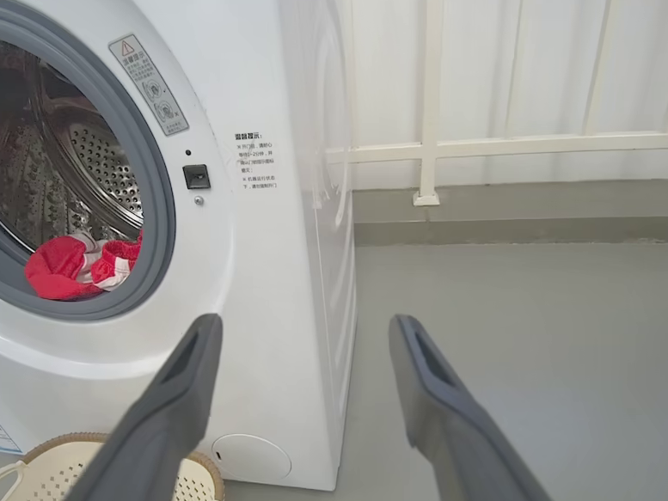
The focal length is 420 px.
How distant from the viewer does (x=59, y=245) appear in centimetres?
49.1

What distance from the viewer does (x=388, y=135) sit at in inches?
42.12

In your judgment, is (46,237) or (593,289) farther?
(593,289)

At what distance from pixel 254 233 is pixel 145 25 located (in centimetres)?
17.3

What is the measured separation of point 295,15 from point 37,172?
543 mm

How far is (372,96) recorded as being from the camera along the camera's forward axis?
3.364 feet

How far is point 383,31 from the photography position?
957 millimetres

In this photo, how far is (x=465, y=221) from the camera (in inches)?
41.50

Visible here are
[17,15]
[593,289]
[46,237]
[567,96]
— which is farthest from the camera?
[567,96]

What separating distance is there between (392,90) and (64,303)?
2.776 ft

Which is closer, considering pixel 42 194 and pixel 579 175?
pixel 42 194

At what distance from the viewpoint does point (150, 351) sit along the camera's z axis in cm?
45.6

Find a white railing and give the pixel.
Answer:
(560, 143)

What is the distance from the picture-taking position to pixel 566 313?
0.836 meters

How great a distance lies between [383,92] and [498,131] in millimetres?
297

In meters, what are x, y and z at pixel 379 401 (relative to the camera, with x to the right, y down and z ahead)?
(0.070, 0.238, 0.671)

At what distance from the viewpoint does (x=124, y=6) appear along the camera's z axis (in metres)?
0.284

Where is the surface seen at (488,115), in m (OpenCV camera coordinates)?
(0.366, -0.324, 1.051)
